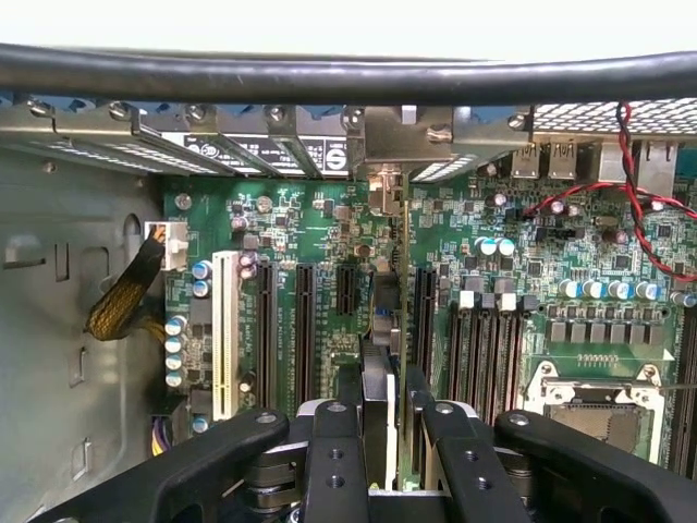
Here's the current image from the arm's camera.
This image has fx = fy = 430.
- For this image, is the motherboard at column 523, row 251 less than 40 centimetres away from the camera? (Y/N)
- Y
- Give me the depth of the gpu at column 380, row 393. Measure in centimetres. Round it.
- About 12 centimetres from the camera.
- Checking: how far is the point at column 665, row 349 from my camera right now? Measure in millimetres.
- It's about 226 millimetres away.
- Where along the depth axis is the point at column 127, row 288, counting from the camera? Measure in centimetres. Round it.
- Approximately 16 centimetres.
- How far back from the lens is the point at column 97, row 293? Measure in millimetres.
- About 180 millimetres from the camera.
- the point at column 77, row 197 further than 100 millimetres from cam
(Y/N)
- Y
